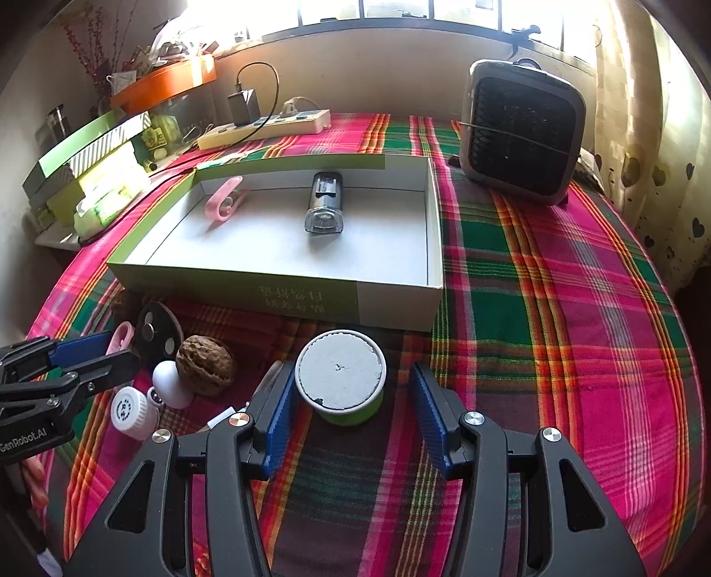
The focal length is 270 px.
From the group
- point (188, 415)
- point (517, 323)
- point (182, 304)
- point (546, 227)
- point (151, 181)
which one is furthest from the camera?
point (151, 181)

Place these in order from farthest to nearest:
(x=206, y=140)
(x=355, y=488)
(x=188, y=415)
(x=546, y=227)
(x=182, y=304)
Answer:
(x=206, y=140), (x=546, y=227), (x=182, y=304), (x=188, y=415), (x=355, y=488)

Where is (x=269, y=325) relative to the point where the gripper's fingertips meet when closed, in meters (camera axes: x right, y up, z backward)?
(-0.049, 0.021, -0.020)

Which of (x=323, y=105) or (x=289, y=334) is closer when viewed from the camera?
(x=289, y=334)

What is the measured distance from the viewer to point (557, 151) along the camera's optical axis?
0.16 m

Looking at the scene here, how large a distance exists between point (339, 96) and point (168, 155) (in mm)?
407

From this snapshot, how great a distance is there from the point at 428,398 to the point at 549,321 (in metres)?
0.11

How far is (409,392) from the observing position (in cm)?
12.0

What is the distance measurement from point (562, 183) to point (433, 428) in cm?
23.8

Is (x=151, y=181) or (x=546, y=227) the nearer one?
(x=546, y=227)

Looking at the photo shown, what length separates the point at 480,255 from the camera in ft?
0.57

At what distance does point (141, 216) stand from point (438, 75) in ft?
1.87

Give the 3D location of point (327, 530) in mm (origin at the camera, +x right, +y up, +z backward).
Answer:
(-11, -96, -82)

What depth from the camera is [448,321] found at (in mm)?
143

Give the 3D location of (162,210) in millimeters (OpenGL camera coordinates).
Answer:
(-180, 83, -203)

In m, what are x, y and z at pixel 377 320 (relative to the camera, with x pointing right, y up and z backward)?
(0.012, -0.011, -0.137)

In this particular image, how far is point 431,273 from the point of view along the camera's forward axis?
0.15 meters

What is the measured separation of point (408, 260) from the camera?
0.17 metres

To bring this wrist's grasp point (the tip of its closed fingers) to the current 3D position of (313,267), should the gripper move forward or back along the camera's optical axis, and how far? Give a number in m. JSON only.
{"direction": "forward", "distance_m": 0.045}

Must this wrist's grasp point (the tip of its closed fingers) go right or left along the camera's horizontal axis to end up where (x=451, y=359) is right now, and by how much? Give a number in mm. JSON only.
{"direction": "right", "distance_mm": 48}

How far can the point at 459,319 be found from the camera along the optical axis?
0.469 feet

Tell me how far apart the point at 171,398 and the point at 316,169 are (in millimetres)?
210

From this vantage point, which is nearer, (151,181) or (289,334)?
(289,334)

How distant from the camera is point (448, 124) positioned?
0.39 meters

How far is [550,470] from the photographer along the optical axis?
0.05 meters

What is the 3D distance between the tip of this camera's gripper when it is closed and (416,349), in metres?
0.03

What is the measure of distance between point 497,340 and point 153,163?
2.289ft
